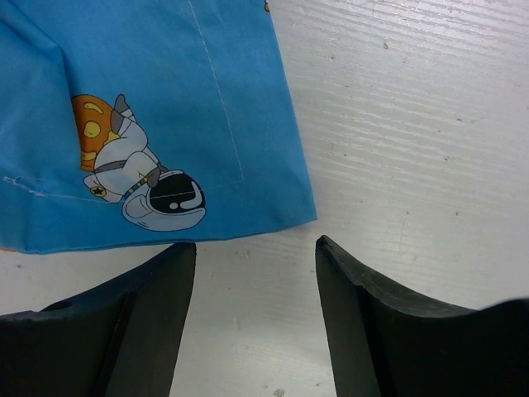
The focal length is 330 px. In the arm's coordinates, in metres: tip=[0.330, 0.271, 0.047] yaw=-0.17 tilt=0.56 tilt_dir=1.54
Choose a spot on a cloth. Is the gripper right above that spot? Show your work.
Cloth: pixel (150, 130)
Spot straight below the gripper: (258, 227)
Error right in the image ~ -0.050 m
Error up in the image ~ 0.050 m
Image right, in the arm's axes = (cos(yaw), sin(yaw)) = (cos(-0.17), sin(-0.17)) = (0.986, -0.169)
Image up, in the arm's axes = (-sin(yaw), cos(yaw)) = (0.169, 0.986)
Move = error right * image right + error up * image up = -0.050 * (0.986, -0.169) + 0.050 * (0.169, 0.986) = (-0.041, 0.058) m
New position = tip + move = (0.330, 0.271) + (-0.041, 0.058) = (0.289, 0.329) m
Length of the move = sqrt((-0.041)**2 + 0.058**2) = 0.071 m
Lined up (within 0.02 m)? 0.071 >= 0.02, so no
